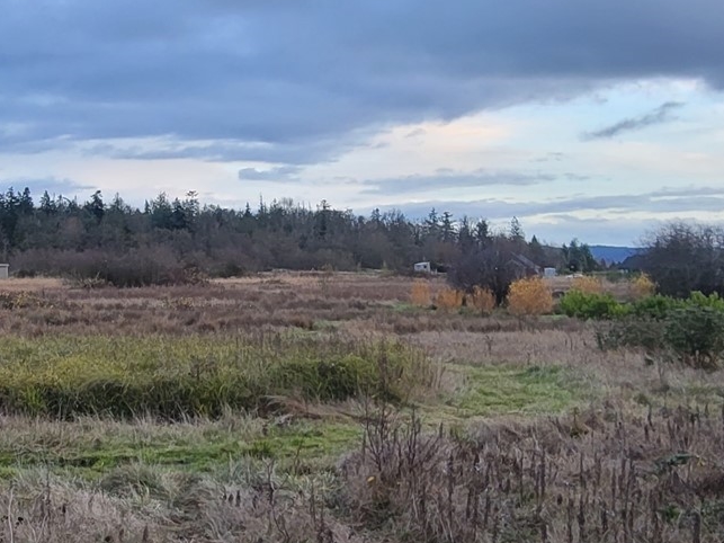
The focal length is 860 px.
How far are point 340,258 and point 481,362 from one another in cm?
5883

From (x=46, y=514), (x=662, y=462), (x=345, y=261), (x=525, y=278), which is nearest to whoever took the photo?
(x=46, y=514)

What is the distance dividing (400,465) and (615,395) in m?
6.21

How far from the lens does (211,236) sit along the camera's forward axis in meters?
73.9

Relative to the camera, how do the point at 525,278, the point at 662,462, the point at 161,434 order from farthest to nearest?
the point at 525,278
the point at 161,434
the point at 662,462

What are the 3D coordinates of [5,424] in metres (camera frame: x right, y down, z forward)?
(-4.19, 1.80, 9.55)

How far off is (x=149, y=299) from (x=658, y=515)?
102 ft

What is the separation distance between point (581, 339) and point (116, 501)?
16.8 m

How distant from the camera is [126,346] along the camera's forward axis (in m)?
15.2

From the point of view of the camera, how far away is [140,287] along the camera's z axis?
45445 mm

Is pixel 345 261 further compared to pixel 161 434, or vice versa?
pixel 345 261

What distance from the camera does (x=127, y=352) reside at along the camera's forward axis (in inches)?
554

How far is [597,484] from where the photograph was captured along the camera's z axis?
6531mm

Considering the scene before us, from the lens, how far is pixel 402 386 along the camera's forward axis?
12.3 metres

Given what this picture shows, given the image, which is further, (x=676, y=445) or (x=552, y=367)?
(x=552, y=367)

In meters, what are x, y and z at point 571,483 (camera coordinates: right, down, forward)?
(1.56, 1.64, 6.69)

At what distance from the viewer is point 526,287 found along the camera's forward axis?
34.8 meters

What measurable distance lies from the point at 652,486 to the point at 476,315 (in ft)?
82.8

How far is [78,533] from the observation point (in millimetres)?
4901

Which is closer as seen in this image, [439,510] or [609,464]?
[439,510]

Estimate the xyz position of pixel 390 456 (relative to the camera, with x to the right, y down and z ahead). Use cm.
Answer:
(21, 155, 711)

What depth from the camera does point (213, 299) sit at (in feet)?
114

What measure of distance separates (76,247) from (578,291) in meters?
42.4
